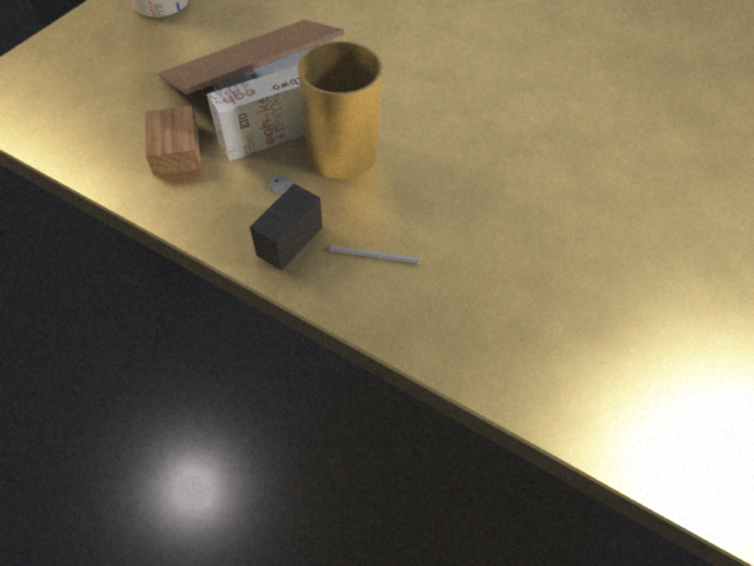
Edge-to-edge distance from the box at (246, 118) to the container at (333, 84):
0.007 m
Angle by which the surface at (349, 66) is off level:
90 degrees
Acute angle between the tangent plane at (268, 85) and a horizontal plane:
0 degrees
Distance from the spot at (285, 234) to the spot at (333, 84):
0.167 m
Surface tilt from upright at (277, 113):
0 degrees
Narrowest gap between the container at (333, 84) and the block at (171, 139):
0.102 m
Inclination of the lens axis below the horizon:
56 degrees
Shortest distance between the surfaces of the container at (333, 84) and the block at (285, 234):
0.050 m
